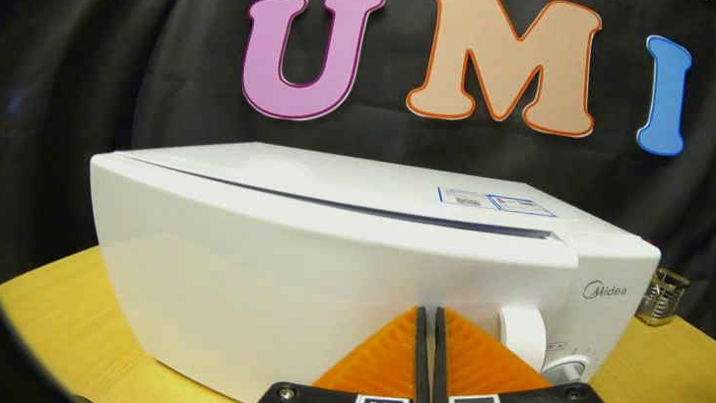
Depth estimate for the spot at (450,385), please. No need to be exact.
3 inches.

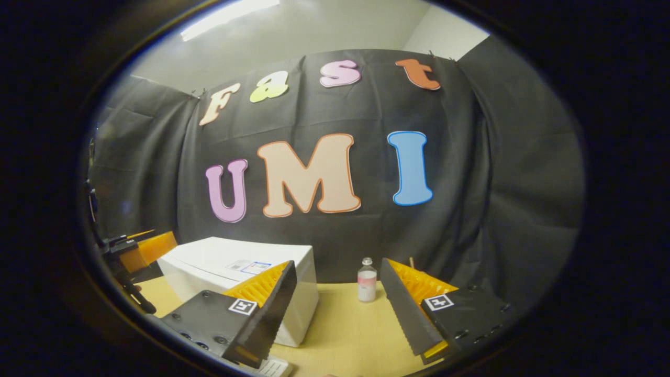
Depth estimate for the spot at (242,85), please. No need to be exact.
26 inches.

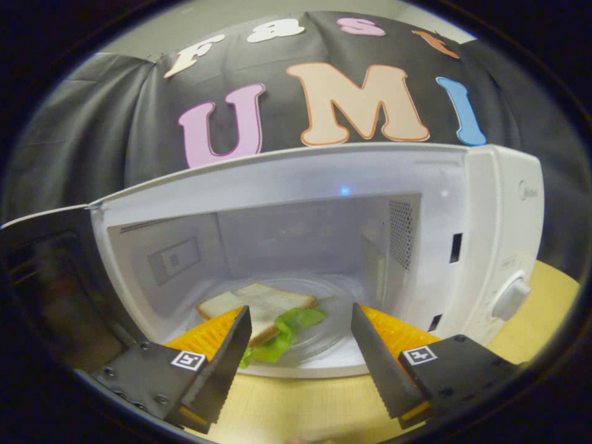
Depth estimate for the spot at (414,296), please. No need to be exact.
4 inches.

